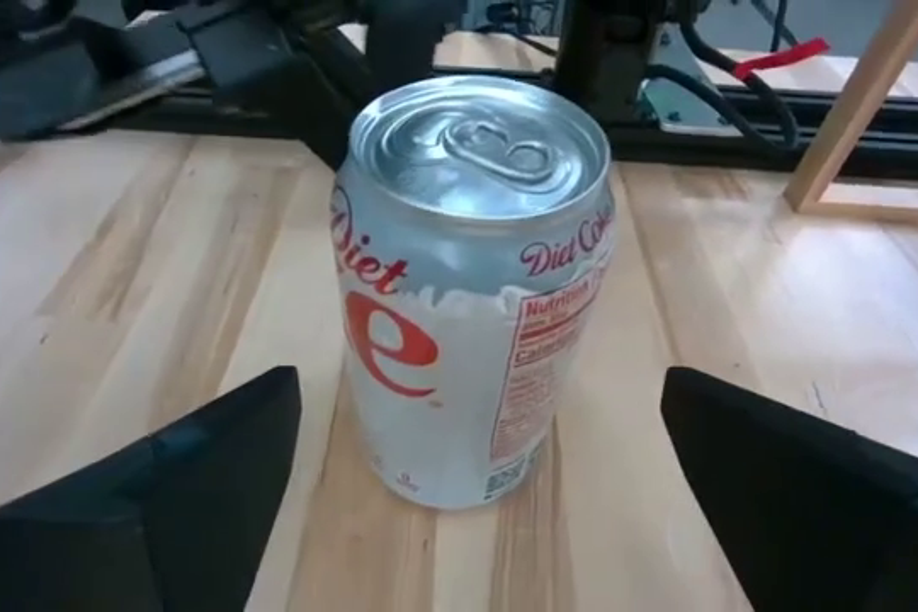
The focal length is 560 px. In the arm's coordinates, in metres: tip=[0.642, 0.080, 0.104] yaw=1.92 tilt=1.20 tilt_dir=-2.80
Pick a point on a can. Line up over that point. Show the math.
Can: at (473, 306)
Spot straight below the gripper: (470, 580)
Offset right in the picture ~ -0.005 m
Offset up in the picture ~ 0.013 m
Picture right, in the arm's axes = (cos(yaw), sin(yaw)) = (cos(1.92), sin(1.92)) = (-0.342, 0.940)
Picture up, in the arm's axes = (-sin(yaw), cos(yaw)) = (-0.940, -0.342)
Move = offset right * picture right + offset up * picture up = -0.005 * (-0.342, 0.940) + 0.013 * (-0.940, -0.342) = (-0.011, -0.009) m
Goal = tip + move = (0.642, 0.080) + (-0.011, -0.009) = (0.631, 0.071) m
Length of the move = sqrt((-0.011)**2 + (-0.009)**2) = 0.014 m
Lined up already (within 0.02 m)? 0.014 < 0.02, so yes
